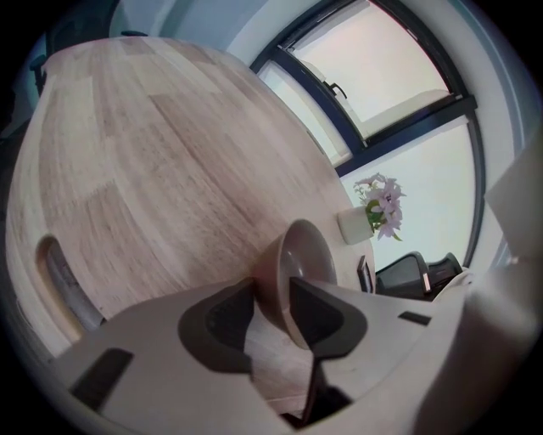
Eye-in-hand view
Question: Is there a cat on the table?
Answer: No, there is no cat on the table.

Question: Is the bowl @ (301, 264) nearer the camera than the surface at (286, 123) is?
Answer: Yes.

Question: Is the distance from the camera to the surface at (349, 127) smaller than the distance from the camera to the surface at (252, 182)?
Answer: No.

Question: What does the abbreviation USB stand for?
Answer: Universal Serial Bus

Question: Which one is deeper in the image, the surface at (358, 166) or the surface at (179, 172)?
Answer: surface at (358, 166)

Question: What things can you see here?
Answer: I can see a wooden table, a bowl between gripper fingers, flowers in a white pot, a dark-framed window and part of a dark chair.

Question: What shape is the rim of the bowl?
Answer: The rim of the bowl is round.

